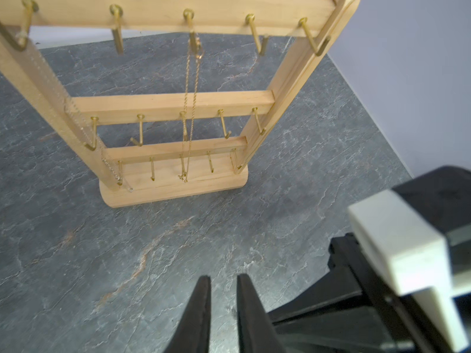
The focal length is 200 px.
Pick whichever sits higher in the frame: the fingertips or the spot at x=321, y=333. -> The fingertips are higher in the frame.
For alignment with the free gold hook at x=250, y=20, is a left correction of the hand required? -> no
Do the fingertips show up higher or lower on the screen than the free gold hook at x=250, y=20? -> The fingertips are lower in the image.
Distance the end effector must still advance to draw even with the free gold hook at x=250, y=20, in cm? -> Around 9.5 cm to go.
